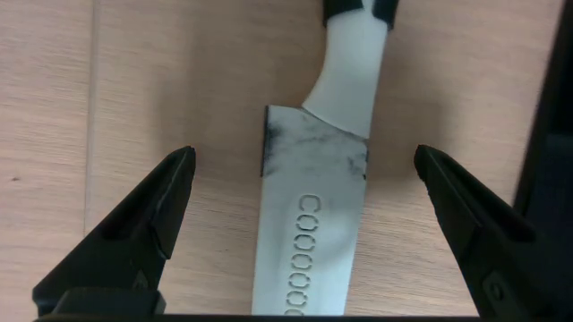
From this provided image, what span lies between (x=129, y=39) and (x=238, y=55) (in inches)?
2.04

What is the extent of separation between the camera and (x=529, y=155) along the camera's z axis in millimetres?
147

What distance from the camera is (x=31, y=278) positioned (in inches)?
5.60

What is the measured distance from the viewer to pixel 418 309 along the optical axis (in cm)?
15.1

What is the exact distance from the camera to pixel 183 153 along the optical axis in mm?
114

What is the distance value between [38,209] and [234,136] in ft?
0.334

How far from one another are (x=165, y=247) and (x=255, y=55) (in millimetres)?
94

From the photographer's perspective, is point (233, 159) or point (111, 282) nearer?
point (111, 282)

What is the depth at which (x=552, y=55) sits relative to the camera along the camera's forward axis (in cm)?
14.3

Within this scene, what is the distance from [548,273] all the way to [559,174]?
11.2 cm

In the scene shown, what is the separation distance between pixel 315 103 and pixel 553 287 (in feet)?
0.306

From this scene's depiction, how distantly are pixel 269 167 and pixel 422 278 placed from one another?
0.327 ft

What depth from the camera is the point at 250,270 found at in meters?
0.146

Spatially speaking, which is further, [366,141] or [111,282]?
[366,141]

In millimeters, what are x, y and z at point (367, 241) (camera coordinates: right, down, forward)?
(41, 42, 147)

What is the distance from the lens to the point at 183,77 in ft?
0.455

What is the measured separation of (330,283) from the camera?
0.447ft

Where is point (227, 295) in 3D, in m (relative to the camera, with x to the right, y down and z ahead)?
(-0.029, 0.069, 0.146)

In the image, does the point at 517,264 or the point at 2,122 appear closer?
the point at 517,264

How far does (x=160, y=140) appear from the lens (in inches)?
5.52

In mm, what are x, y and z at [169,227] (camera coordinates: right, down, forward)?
(-38, 23, 96)
